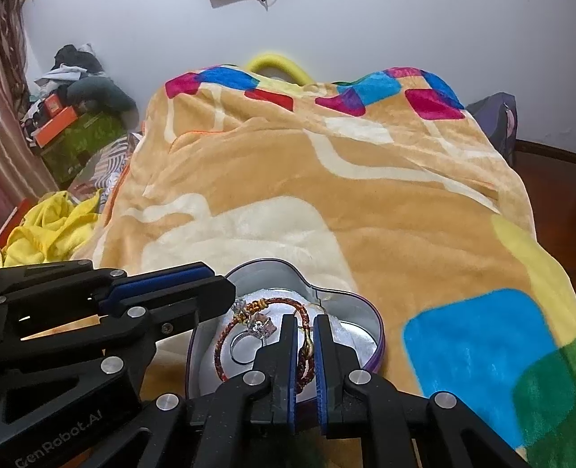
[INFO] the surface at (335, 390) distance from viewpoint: 2.8 in
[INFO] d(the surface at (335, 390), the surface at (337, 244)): 5.4 in
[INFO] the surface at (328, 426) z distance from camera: 2.4 in
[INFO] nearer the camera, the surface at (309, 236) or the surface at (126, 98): The surface at (309, 236)
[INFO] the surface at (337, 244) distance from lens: 7.9 in
